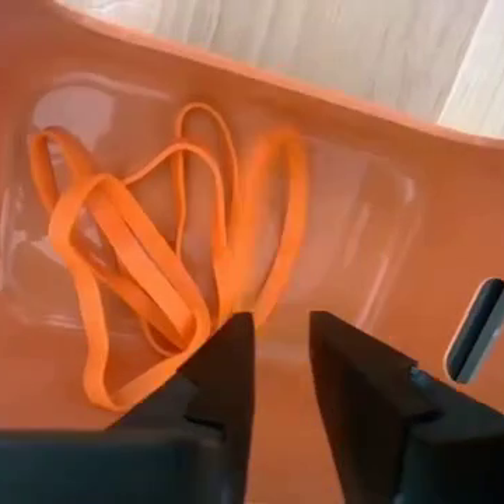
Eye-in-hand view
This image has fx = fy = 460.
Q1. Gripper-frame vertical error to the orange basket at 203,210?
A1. Up: 2.0 cm

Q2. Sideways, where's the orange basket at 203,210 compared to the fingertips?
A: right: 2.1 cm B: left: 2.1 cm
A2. B

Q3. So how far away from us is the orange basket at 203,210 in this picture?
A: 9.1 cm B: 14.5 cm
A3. B

